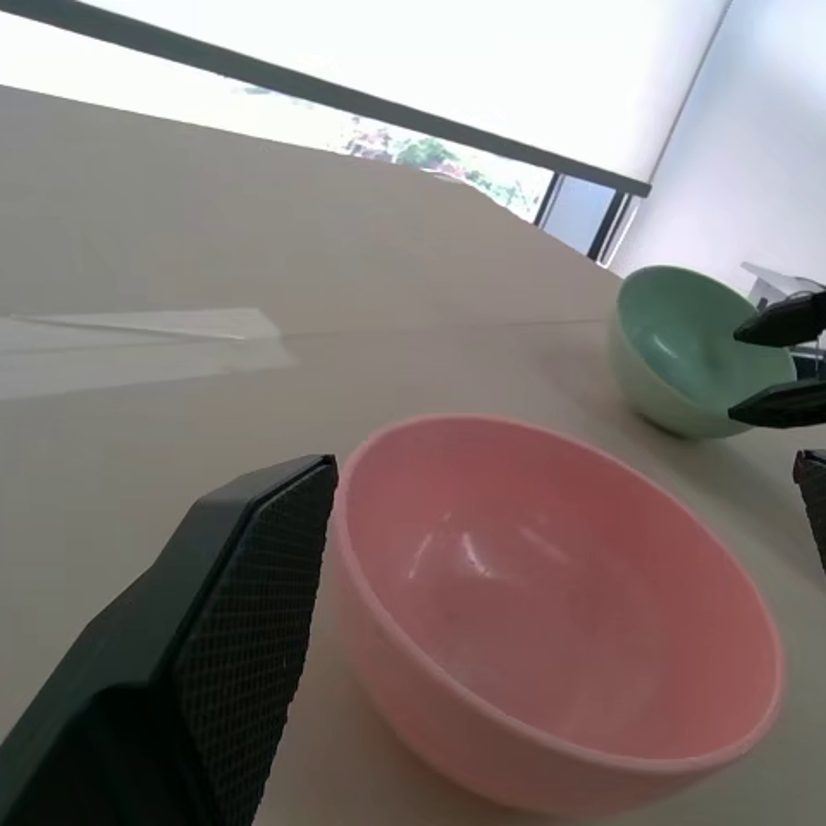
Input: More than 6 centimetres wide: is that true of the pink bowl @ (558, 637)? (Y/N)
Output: Y
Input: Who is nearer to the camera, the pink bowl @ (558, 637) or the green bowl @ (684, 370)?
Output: the pink bowl
